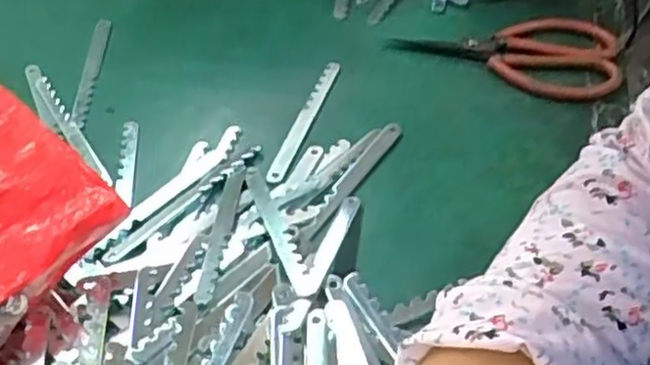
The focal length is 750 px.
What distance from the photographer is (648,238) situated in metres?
0.321

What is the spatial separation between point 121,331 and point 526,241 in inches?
9.69

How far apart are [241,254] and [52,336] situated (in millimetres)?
123

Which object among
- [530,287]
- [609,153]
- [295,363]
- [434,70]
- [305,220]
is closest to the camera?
[530,287]

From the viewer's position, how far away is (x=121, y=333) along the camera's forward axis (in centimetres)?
44.2

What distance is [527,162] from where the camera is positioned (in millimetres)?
534

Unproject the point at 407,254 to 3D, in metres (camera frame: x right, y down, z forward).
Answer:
(0.054, 0.048, 0.489)

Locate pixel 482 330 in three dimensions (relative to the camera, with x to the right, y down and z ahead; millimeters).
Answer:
(61, 58, 290)

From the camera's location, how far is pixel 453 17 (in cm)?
66.9

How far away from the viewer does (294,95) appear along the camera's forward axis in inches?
23.73

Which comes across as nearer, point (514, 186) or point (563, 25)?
point (514, 186)

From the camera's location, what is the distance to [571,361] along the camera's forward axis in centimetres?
28.3

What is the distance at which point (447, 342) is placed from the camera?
29.7 cm

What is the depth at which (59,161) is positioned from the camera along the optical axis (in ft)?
1.380

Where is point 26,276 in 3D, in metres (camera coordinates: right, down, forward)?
(-0.162, 0.051, 0.398)

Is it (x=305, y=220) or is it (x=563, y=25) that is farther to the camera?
(x=563, y=25)

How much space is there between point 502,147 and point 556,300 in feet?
0.852

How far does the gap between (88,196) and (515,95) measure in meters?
0.334

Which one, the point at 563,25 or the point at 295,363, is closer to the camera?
the point at 295,363

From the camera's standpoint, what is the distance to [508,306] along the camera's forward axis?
0.987ft

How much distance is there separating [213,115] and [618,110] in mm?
312

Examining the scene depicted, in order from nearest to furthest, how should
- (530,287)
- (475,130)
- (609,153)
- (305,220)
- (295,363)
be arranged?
(530,287) < (609,153) < (295,363) < (305,220) < (475,130)

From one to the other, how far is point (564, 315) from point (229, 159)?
31.0 centimetres
